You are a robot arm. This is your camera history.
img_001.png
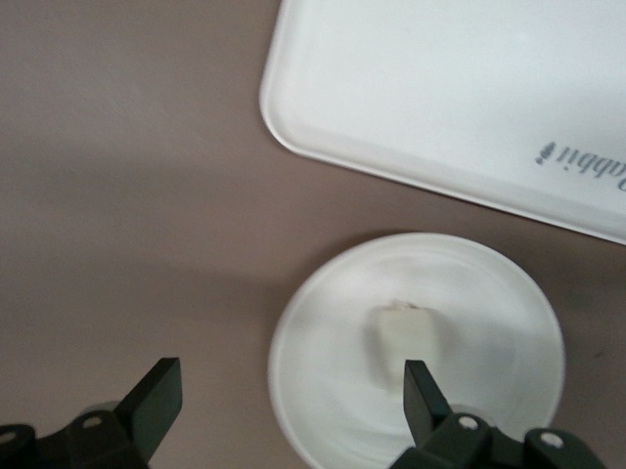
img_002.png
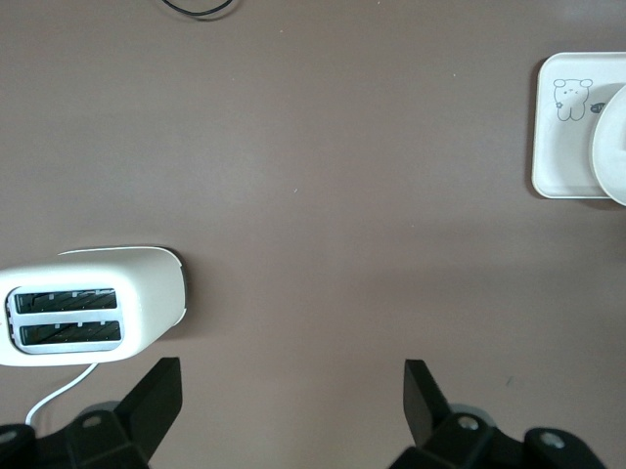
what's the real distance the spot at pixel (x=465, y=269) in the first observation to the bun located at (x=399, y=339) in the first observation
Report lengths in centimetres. About 6.8 centimetres.
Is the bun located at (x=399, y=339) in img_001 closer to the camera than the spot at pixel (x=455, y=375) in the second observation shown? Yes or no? Yes.
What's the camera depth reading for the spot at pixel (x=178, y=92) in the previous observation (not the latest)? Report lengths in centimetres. About 25.0 centimetres.
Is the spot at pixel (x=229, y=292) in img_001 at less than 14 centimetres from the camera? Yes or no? No.
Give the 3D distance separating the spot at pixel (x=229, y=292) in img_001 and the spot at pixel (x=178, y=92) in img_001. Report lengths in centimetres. About 14.1 centimetres.
